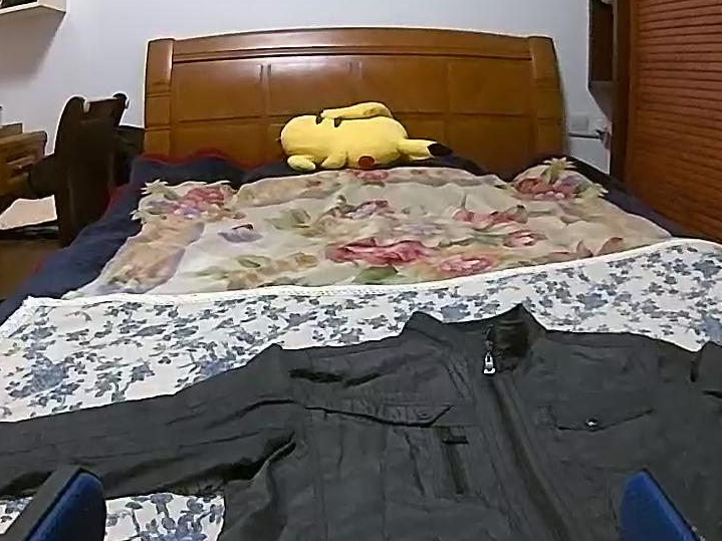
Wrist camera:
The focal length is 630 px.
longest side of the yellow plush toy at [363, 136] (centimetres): 36.6
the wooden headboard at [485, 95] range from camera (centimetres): 198.8
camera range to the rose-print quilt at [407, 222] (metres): 1.447
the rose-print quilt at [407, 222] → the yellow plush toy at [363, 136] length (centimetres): 49.2
